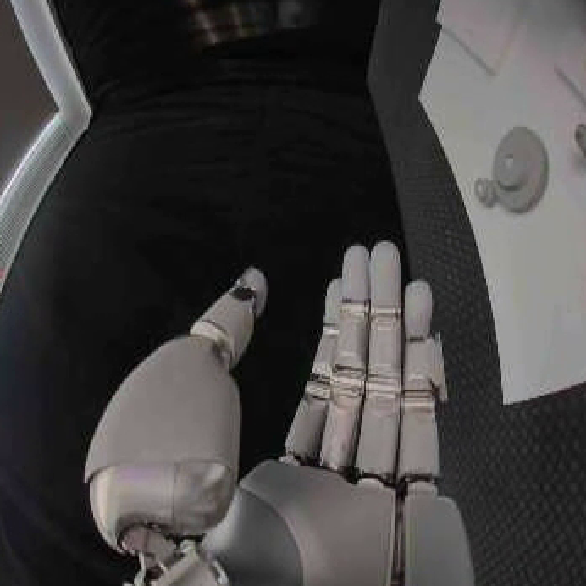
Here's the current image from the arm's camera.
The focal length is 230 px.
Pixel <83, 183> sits ninety-four centimetres from the camera.
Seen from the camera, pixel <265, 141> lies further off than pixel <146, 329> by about thirty-three centimetres.
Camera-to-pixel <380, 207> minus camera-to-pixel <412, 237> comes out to fifty-three centimetres.
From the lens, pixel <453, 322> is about twenty-four centimetres away.
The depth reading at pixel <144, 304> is sixty-nine centimetres.
